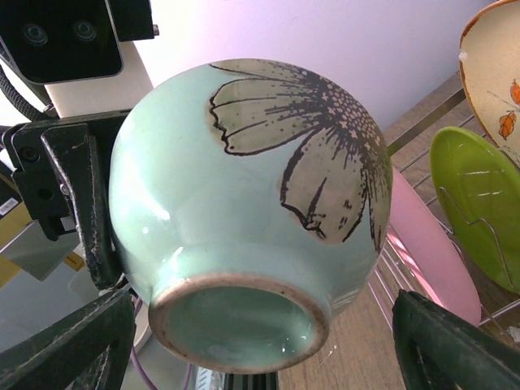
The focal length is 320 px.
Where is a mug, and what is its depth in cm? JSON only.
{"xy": [249, 188], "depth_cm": 8.6}
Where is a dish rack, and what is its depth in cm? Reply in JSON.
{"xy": [391, 276], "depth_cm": 39.1}
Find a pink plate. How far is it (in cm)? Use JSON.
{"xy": [416, 233], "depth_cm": 19.6}
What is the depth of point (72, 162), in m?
0.126
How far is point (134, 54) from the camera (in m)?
0.152
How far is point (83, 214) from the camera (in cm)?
10.9
